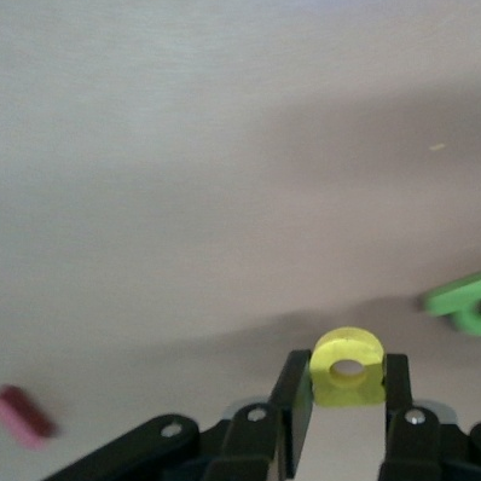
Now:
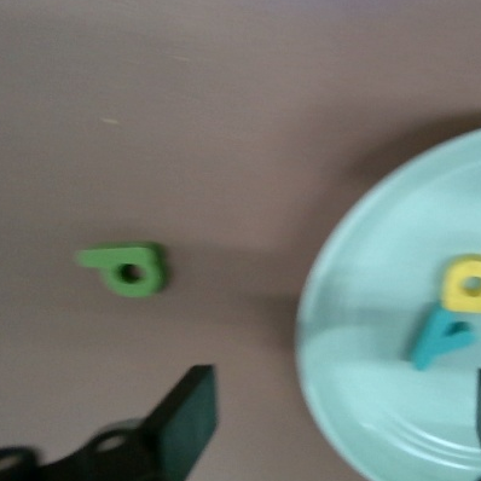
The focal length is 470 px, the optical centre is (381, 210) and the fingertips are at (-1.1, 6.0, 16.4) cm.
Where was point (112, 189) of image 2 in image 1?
[452, 220]
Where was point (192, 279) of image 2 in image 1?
out of view
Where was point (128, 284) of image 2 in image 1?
out of view
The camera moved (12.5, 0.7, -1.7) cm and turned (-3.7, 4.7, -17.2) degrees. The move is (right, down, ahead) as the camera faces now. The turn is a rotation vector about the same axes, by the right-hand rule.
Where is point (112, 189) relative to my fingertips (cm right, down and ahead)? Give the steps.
In image 1: (452, 220)
Lens distortion: small
With the camera's turn undone = (452, 220) rotated by (3.7, -4.7, 17.2) degrees = (412, 205)
Parallax in x = 412 - 112 = 300 px
Pixels from centre = 412 - 381 = 31 px
Depth = (focal length * move right - pixels from centre * move ahead) / parallax = (470 * 12.5 - 31 * (-1.7)) / 300 = (5875 - (-52.7)) / 300 = 5927.7 / 300 = 19.8 cm
Right of the camera = (x - centre x) * depth / focal length = (112 - 381) * 19.8 / 470 = -11.3 cm
Down from the camera = (y - centre y) * depth / focal length = (189 - 210) * 19.8 / 470 = -0.9 cm
Offset = (right, down, depth) - fingertips = (-11.3, -0.9, 19.8) - (-1.1, 6.0, 16.4) = (-10.2, -6.9, 3.4) cm
If I closed now, would that point be between the fingertips? no
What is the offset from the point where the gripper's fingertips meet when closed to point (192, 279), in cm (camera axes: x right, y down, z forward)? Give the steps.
In image 1: out of view, so can't triangulate
Depth: about 21.1 cm
Right of the camera = (x - centre x) * depth / focal length = (192 - 381) * 21.1 / 470 = -8.5 cm
Down from the camera = (y - centre y) * depth / focal length = (279 - 210) * 21.1 / 470 = 3.1 cm
Offset = (right, down, depth) - fingertips = (-8.5, 3.1, 21.1) - (-1.1, 6.0, 16.4) = (-7.4, -2.9, 4.7) cm
If I closed now, would that point be between the fingertips? no
